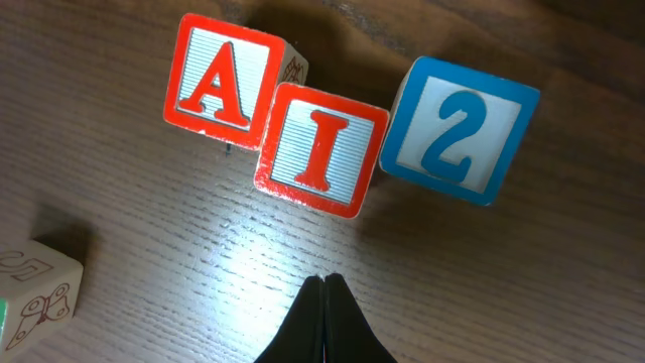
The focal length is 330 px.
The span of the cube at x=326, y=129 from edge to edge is 0.03 meters.
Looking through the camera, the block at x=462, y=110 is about 0.08 meters away.
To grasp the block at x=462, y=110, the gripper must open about 0.03 meters.
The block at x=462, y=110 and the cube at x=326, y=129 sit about 0.03 meters from each other.
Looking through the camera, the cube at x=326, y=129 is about 0.08 meters away.
